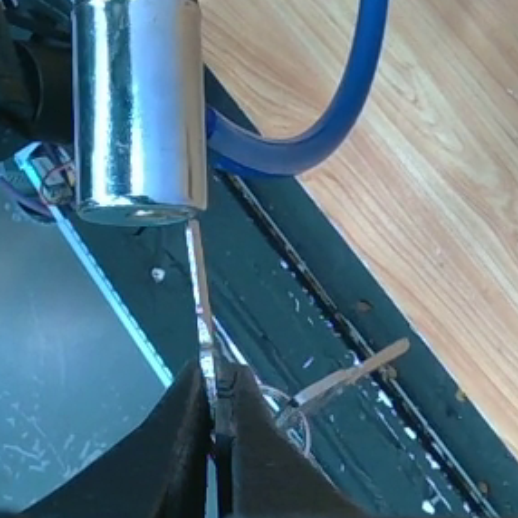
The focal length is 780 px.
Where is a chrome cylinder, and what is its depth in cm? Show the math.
Position in the image: (138, 89)
Edge pixels: (74, 109), (203, 104)
Size in pixels = √((203 − 74)² + (109 − 104)²) = 129 px
Actual size ≈ 2.3 cm
Distance = focal length × actual size ÷ size in pixels = 780 × 2.3 ÷ 129 = 13.9 cm
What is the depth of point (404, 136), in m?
0.411
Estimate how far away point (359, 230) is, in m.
0.432
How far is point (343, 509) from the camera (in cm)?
8.4
